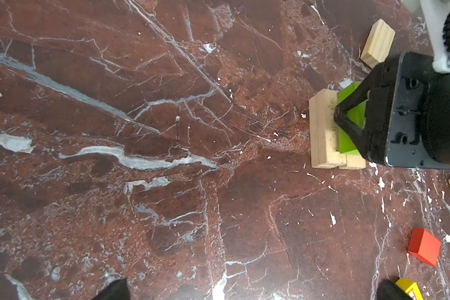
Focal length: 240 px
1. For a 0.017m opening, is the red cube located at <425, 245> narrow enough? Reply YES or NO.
NO
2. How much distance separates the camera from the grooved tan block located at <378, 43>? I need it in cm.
32cm
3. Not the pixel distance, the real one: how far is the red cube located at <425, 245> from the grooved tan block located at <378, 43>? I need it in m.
0.24m
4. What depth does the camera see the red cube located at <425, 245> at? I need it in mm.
292mm
